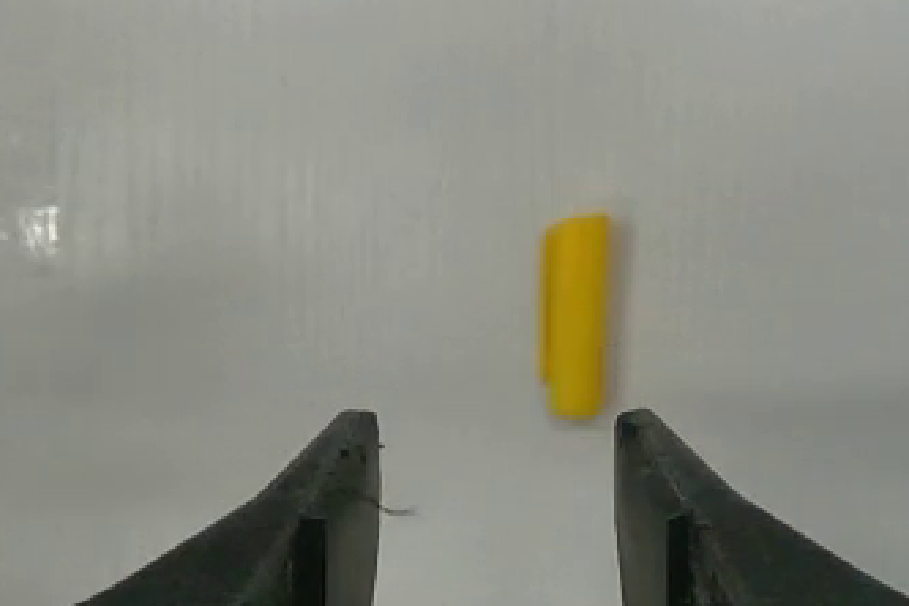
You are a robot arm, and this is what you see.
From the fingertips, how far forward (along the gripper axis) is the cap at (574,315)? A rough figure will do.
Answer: 0.06 metres
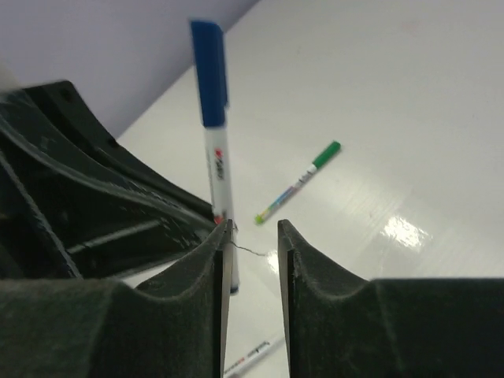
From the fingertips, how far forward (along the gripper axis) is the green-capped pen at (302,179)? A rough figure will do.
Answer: 0.17 metres
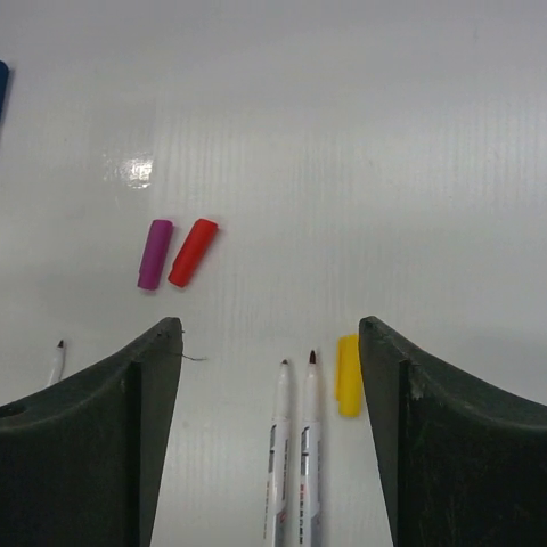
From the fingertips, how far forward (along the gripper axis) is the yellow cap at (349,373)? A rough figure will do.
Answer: 0.02 metres
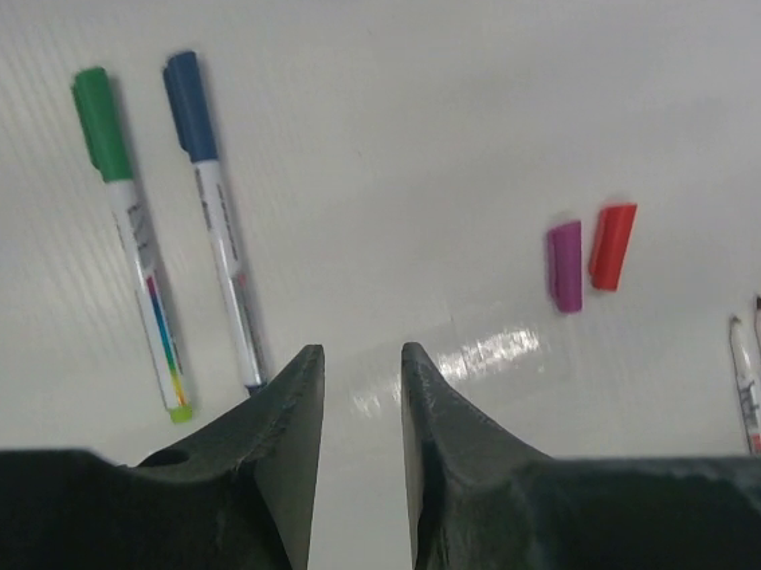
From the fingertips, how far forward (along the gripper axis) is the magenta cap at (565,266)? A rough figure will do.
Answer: 0.08 metres
